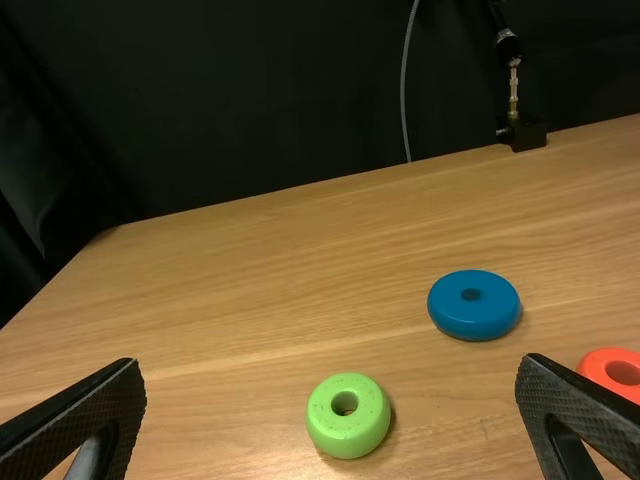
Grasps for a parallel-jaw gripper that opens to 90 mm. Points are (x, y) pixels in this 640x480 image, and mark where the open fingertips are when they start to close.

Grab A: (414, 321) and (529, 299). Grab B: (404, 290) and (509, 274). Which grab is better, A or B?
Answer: A

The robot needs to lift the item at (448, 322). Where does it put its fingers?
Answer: [[414, 309], [535, 311]]

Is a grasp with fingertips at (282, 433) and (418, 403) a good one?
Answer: Yes

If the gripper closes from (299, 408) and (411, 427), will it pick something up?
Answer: Yes

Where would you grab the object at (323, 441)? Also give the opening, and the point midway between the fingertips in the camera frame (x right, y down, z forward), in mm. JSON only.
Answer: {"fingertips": [[292, 439], [406, 403]], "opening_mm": 74, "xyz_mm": [17, 114, 242]}

